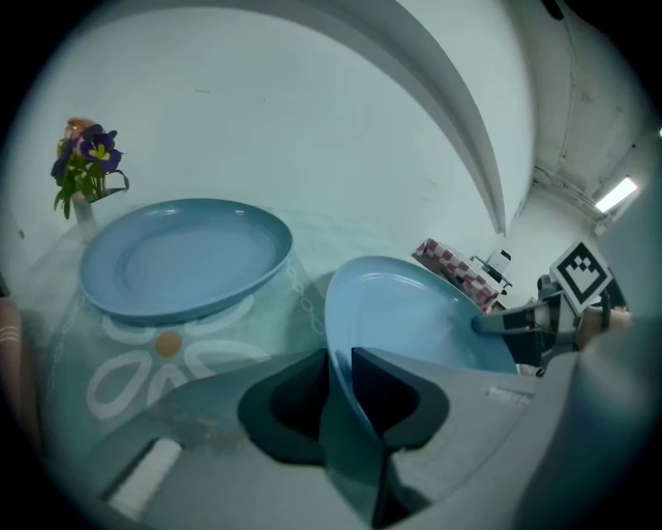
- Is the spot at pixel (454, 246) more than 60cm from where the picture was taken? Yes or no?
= Yes.
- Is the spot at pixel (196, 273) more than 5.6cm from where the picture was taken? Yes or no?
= Yes.
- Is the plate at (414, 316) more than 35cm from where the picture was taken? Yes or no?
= No.
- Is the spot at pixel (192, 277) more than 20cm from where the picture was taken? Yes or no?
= No.
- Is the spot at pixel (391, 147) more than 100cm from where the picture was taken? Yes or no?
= No.
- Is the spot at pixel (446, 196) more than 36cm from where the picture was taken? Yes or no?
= Yes.
